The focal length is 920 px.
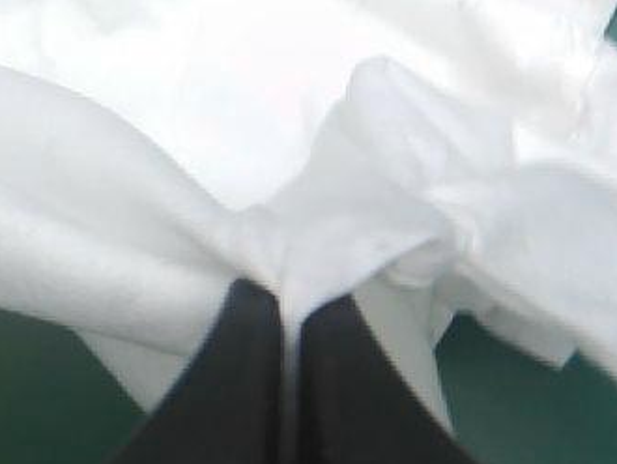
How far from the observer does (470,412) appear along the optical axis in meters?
0.289

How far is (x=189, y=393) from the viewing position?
0.300 ft

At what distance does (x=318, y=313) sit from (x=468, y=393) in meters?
0.190

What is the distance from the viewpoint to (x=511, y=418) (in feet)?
0.936

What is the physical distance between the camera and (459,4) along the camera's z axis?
260 mm

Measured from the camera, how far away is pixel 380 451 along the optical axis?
0.272 ft

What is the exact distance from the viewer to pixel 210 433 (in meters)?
0.085

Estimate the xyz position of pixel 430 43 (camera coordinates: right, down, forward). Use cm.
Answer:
(3.6, -5.4, 26.3)

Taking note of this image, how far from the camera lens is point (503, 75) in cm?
25.8

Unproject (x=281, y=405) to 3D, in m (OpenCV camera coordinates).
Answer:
(-0.003, 0.019, 0.107)

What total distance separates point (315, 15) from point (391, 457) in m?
0.205

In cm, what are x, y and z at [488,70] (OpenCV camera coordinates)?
(5.1, -4.6, 25.9)

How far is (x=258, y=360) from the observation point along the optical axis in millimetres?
98

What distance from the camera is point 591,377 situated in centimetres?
27.8
